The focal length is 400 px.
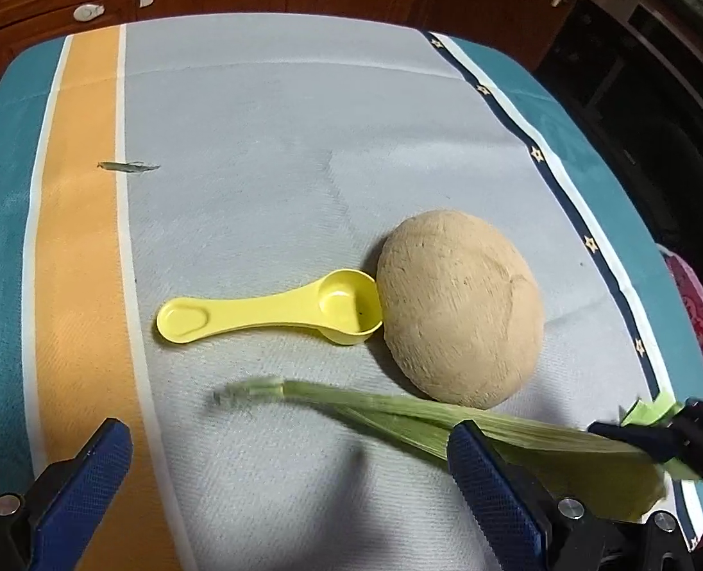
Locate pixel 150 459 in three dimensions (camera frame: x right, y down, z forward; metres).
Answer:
(-0.074, 0.065, 0.123)

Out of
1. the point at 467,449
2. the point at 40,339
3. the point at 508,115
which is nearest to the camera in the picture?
the point at 467,449

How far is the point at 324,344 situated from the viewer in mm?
167

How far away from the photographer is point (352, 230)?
20.3 cm

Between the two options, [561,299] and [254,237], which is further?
[561,299]

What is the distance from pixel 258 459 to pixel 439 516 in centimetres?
8.2

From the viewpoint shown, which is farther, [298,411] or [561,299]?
[561,299]

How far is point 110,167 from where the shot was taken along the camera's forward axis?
17.9 cm

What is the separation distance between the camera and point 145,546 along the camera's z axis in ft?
0.346

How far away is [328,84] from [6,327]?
0.260 meters

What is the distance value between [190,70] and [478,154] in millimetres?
220

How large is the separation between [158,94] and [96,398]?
19.9 centimetres

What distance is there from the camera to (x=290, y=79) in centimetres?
26.0

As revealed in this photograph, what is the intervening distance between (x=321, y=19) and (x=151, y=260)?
12.44 inches

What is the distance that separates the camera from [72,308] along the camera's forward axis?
13.9 cm

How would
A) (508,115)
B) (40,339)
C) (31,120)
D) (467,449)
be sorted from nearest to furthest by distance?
(467,449)
(40,339)
(31,120)
(508,115)

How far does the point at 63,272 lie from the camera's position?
0.475 ft

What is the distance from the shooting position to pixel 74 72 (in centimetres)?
21.2

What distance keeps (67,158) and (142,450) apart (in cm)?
16.9

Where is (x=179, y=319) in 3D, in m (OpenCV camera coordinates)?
(-0.066, 0.013, 0.142)

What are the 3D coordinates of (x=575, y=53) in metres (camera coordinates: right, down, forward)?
(0.511, -0.507, 0.651)

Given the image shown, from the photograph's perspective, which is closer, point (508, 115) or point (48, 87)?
point (48, 87)

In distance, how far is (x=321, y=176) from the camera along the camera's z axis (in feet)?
0.707
